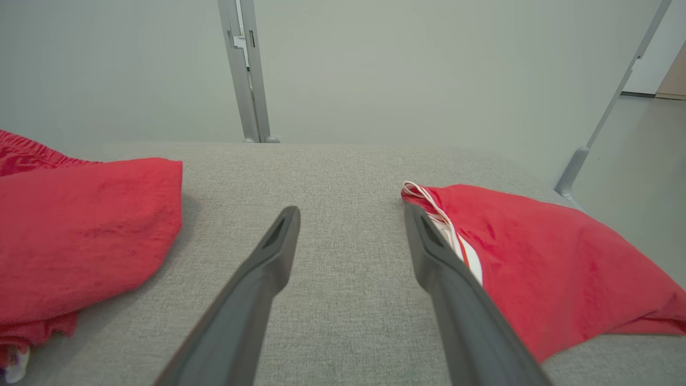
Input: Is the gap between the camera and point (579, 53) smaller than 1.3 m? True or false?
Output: true
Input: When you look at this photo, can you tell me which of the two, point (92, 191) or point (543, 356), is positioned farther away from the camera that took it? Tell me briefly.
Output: From the camera's viewpoint, the farther of point (92, 191) and point (543, 356) is point (92, 191).
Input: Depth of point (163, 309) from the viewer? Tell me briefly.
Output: Point (163, 309) sits 0.182 m from the camera.
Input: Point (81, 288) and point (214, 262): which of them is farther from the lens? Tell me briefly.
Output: Of the pair point (81, 288) and point (214, 262), the one farther out is point (214, 262).
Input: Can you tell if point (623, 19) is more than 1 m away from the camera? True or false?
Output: false
